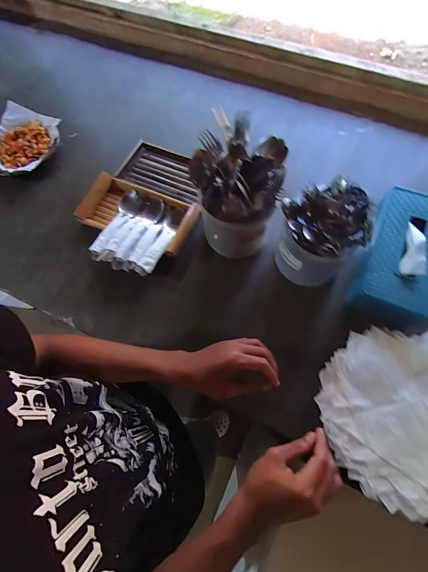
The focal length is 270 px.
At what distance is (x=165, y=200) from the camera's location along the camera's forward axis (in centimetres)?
61.8

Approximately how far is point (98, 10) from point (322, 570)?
163.2 centimetres

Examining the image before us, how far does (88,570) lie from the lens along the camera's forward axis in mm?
203

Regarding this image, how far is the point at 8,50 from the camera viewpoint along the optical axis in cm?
77.3

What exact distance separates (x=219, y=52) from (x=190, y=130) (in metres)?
0.203

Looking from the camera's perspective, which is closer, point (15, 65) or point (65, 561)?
point (65, 561)

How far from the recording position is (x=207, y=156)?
0.417 meters

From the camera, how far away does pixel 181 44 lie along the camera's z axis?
2.486 ft

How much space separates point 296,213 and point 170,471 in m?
0.489

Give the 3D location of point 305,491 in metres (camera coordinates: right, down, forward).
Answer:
(0.107, 0.238, 0.316)

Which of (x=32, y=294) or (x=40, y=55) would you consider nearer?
(x=32, y=294)

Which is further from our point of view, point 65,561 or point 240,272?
point 240,272

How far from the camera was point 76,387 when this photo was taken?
1.057 feet

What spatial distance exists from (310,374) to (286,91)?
707mm

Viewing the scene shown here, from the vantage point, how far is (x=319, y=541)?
695mm

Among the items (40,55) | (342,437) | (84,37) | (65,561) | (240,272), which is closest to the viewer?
(65,561)

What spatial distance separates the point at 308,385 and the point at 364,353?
0.361 feet

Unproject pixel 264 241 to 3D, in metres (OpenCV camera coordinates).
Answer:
(0.104, -0.092, 0.561)

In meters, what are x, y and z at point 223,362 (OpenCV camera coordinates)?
(0.014, 0.108, 0.385)

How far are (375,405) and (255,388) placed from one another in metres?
0.202

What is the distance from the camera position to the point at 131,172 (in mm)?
655

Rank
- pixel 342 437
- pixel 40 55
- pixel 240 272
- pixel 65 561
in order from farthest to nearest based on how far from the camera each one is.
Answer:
pixel 40 55
pixel 240 272
pixel 342 437
pixel 65 561

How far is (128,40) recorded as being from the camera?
2.677ft
